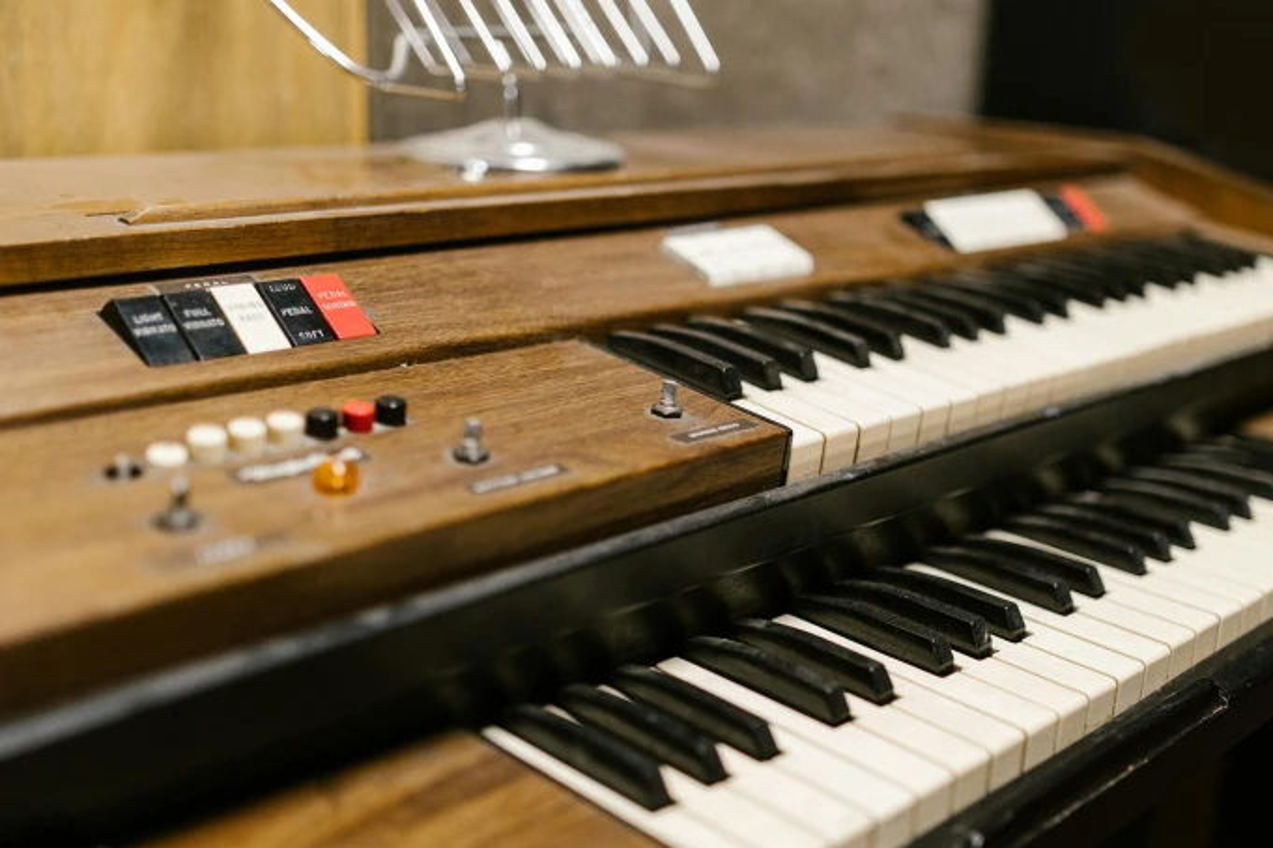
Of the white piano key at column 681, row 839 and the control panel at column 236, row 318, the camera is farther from the control panel.
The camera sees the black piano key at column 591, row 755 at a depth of 0.731 m.
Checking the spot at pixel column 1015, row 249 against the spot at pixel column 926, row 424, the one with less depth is the spot at pixel column 926, row 424.
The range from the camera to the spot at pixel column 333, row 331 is 0.851 m.
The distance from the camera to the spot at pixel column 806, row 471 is 0.863 m.
